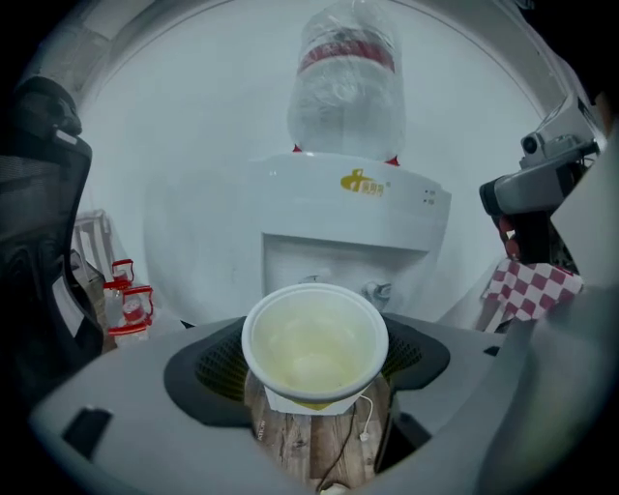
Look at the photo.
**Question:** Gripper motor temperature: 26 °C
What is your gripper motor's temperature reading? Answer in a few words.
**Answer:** 26 °C

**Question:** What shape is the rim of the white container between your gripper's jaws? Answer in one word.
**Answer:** Round

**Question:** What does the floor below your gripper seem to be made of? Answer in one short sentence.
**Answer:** It seems to be made of wood or wood-look planks.

**Question:** how far away is the cup at (x=314, y=341) from the camera in this shot
(in cm) Roughly is fine.
**Answer:** 9 centimetres

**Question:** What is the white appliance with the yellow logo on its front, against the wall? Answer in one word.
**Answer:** Dispenser

